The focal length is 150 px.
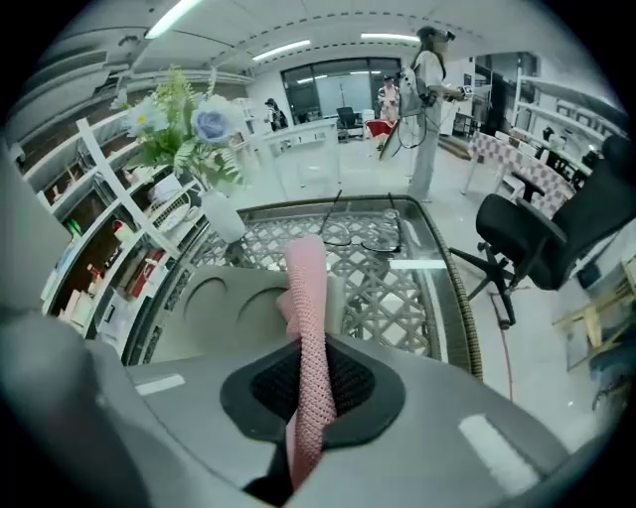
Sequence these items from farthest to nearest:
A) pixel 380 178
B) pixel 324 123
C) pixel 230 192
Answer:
pixel 230 192, pixel 380 178, pixel 324 123

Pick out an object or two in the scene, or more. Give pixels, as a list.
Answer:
- box [215, 308]
- white vase [224, 219]
- pink cloth [309, 317]

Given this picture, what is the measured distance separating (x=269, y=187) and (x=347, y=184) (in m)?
1.25

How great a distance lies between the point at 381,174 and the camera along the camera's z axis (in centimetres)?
188.9

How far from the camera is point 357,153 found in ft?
8.80

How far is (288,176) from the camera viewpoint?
7.867ft

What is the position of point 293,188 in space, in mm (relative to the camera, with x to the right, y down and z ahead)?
(-337, -990, 2023)

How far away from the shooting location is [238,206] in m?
2.04

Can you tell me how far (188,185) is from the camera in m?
1.60

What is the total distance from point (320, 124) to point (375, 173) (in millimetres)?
1432

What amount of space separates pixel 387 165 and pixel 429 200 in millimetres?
1125

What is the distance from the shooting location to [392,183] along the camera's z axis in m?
1.69

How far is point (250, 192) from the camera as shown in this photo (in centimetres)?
228.9

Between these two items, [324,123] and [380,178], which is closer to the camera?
[324,123]

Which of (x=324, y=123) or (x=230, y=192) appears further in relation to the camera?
(x=230, y=192)

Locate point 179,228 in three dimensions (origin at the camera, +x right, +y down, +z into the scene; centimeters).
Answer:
(-181.4, -37.4, 155.0)

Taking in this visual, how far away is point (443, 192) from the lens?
54.00 inches

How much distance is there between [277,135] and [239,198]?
1.68 meters
